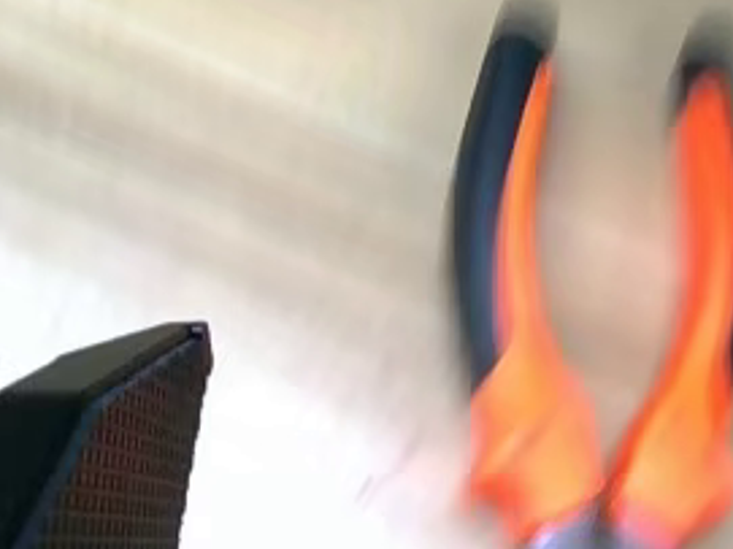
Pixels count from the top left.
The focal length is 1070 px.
| Euclidean the orange-and-black pliers seen at (539, 442)–pixel (512, 331) | 21 millimetres |
| Distance (pixel (723, 31), pixel (242, 131)) | 110 millimetres |
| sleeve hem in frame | false |
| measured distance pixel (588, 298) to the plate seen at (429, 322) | not in this picture |
